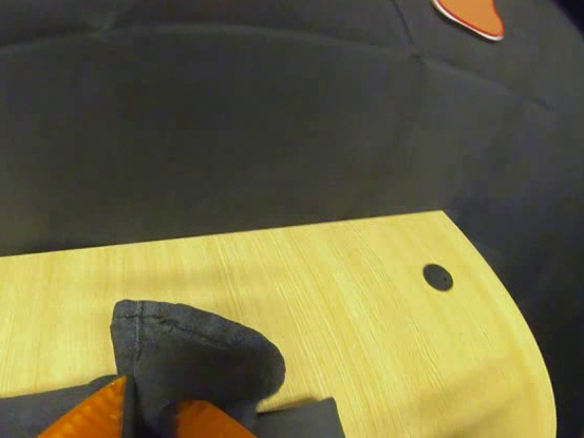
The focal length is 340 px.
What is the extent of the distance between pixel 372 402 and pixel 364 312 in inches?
4.99

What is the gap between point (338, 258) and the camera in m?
0.476

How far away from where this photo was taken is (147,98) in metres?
0.294

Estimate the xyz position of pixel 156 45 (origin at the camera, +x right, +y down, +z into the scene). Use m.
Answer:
(-0.105, -0.186, 0.259)

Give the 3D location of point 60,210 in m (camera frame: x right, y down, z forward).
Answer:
(-0.282, -0.017, 0.347)

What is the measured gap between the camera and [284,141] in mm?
397

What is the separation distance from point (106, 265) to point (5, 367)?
7.95 inches

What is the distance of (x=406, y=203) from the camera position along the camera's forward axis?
577 millimetres

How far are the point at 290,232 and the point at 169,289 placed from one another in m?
0.206

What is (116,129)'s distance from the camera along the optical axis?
12.05 inches

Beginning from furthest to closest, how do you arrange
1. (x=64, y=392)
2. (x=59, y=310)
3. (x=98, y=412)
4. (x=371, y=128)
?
(x=371, y=128) → (x=59, y=310) → (x=64, y=392) → (x=98, y=412)

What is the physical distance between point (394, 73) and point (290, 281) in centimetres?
32.3

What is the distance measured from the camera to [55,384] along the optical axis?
0.756 ft

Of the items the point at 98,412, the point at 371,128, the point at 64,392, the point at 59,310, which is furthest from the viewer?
the point at 371,128

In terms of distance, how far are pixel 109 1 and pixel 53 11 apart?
0.170 ft

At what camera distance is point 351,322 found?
383mm

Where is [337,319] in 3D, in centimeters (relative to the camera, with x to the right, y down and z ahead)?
(6.1, 12.9, 38.5)

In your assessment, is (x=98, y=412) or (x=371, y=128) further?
(x=371, y=128)

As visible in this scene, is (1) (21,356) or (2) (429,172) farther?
(2) (429,172)

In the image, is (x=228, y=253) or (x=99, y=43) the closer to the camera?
(x=99, y=43)

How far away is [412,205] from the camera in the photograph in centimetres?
58.9

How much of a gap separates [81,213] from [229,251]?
0.206 metres

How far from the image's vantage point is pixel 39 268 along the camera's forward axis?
1.155 feet
